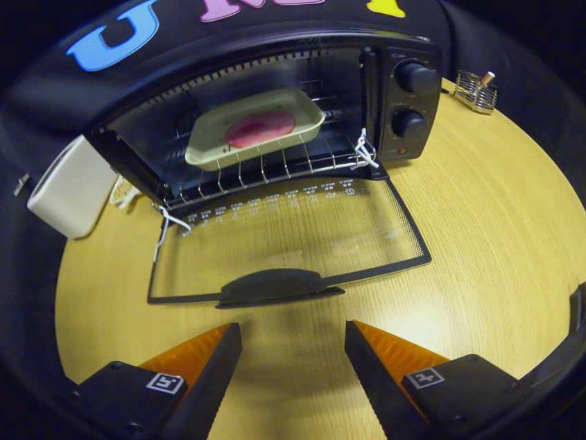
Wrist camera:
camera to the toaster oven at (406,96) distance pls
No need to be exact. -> 164 millimeters
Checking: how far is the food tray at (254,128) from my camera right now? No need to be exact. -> 223 millimeters
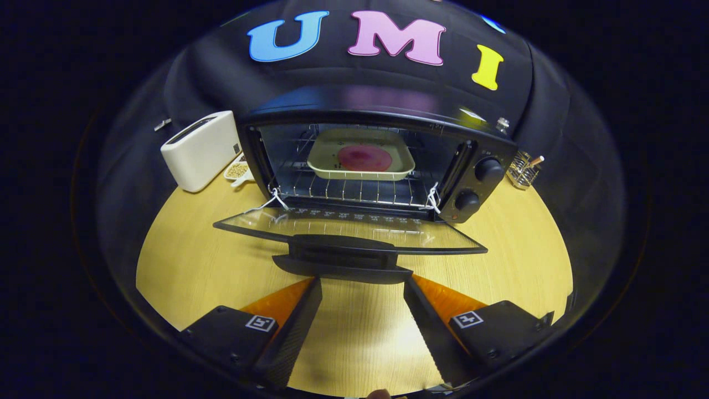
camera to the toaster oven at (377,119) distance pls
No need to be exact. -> 138 millimeters
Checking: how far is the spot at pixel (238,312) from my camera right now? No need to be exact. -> 66 millimeters
